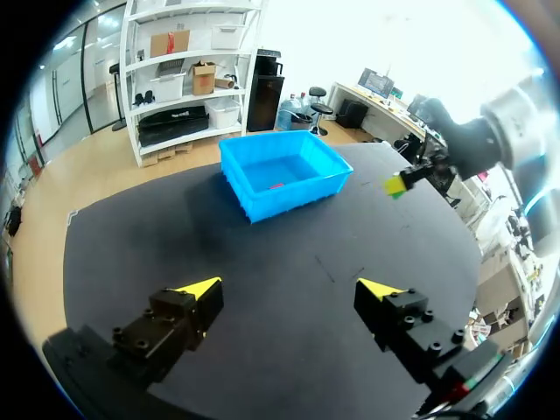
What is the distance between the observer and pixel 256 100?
166.9cm

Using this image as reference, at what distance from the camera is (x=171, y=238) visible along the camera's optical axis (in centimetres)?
25.5

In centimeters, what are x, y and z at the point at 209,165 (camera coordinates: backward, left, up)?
(-38.1, 17.8, 10.9)

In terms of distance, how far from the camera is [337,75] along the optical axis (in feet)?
6.779

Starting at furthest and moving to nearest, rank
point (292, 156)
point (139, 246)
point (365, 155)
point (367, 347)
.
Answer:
point (365, 155) → point (292, 156) → point (139, 246) → point (367, 347)

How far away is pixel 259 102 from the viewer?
171.3 centimetres

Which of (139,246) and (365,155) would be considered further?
(365,155)

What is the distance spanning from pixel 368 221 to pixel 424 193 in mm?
379

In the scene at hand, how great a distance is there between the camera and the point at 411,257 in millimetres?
332

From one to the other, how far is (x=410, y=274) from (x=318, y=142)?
14.15 inches

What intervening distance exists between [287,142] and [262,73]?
1.773 m

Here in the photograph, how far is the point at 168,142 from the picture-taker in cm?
132.6

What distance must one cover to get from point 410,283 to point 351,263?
0.476 feet

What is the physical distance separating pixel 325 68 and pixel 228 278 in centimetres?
273.4

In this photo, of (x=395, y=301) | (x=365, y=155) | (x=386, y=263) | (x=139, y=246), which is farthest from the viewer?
(x=365, y=155)

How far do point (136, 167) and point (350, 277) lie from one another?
1.896m

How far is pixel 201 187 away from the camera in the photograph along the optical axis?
13.22 inches

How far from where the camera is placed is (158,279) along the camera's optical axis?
0.209m

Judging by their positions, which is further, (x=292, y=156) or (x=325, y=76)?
(x=325, y=76)

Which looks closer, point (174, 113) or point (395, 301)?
point (395, 301)

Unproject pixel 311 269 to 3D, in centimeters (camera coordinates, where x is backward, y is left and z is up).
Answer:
(-27.4, -3.6, -8.6)

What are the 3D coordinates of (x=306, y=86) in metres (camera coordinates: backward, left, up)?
(-2.015, -0.244, 1.701)

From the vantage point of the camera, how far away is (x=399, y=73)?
1.978m
